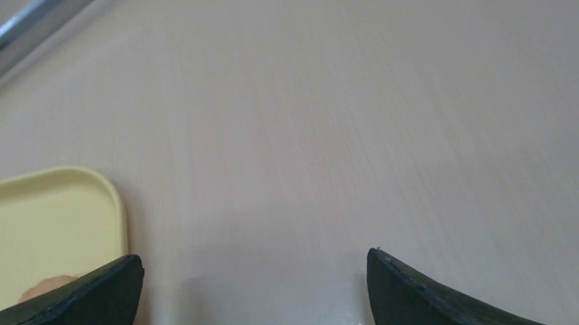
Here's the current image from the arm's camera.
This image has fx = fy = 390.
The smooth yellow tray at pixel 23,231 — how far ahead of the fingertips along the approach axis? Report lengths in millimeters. ~36 millimeters
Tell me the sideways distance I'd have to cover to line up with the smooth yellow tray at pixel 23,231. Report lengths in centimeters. left 11.7 centimeters
